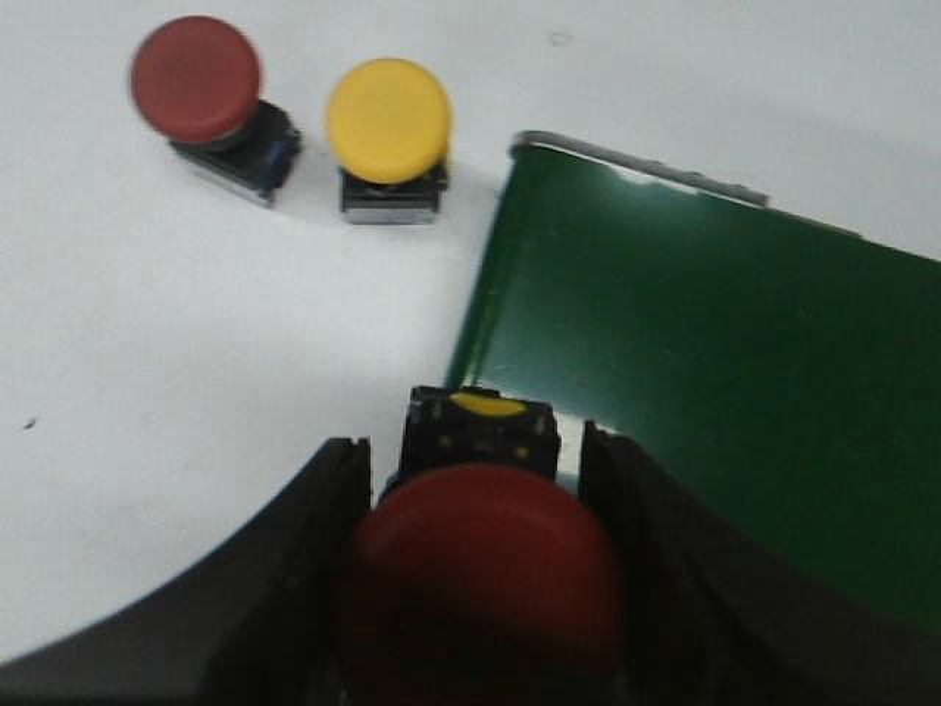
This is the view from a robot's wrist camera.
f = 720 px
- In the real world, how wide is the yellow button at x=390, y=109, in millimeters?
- My estimate is 37 mm.
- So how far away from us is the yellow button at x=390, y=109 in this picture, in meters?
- Around 0.22 m.
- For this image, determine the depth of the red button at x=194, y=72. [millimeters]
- It's about 214 mm away.
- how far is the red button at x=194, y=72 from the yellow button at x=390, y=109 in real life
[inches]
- About 2 in apart.
